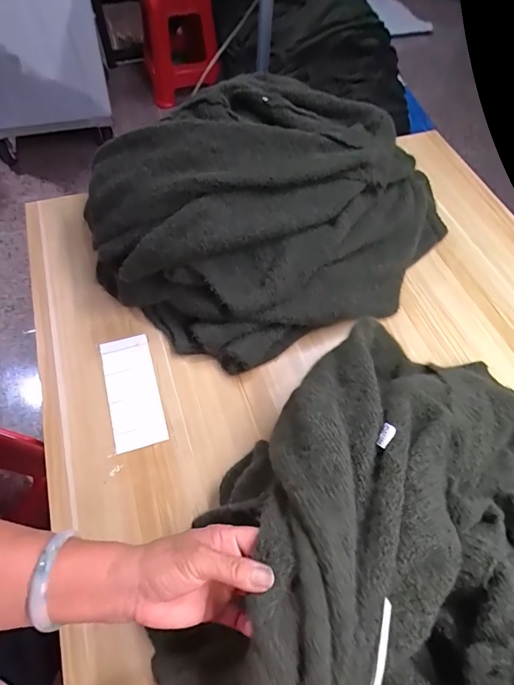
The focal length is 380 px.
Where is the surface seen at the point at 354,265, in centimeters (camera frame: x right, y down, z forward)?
(16.4, -12.9, 63.7)

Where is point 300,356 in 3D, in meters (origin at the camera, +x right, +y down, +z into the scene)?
(0.073, 0.023, 0.637)

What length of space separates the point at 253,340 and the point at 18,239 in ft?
4.498

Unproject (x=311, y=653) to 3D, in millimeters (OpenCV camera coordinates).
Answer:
(38, 216, 265)

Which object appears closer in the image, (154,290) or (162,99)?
(154,290)

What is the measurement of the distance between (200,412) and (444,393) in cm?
34.6

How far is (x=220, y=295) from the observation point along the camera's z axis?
0.575m

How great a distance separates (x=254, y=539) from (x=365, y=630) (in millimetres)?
109

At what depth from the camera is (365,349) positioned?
49.2cm

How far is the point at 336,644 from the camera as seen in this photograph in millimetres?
277

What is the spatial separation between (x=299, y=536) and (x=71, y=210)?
0.739 metres

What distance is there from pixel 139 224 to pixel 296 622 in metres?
0.517

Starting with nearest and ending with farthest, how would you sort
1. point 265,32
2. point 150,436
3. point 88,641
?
point 88,641, point 150,436, point 265,32

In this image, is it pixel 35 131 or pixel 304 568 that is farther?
pixel 35 131

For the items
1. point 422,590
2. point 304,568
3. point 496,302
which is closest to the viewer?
point 304,568

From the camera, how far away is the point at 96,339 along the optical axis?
2.270 feet

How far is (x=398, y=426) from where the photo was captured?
0.424 m

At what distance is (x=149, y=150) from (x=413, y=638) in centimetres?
66.2

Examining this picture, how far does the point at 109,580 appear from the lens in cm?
30.0

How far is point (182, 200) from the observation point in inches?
21.52

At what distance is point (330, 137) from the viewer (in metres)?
0.636

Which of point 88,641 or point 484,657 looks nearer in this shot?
point 484,657

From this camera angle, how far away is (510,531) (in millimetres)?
451
